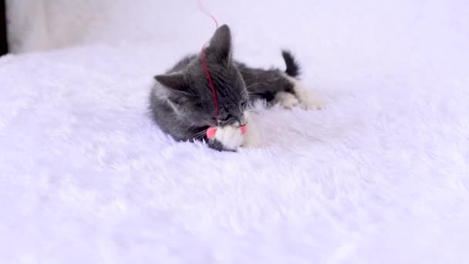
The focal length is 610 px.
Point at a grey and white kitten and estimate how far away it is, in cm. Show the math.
Position in the image: (231, 89)
Edges: (150, 106), (296, 80)
Apparent size = sqrt((296 - 150)^2 + (106 - 80)^2) = 148 px
True size ≈ 17.0 cm
Depth = focal length * true size / apparent size = 610 * 17.0 / 148 = 70.1 cm
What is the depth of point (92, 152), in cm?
68.3
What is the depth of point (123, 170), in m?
0.642
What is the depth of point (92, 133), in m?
0.736
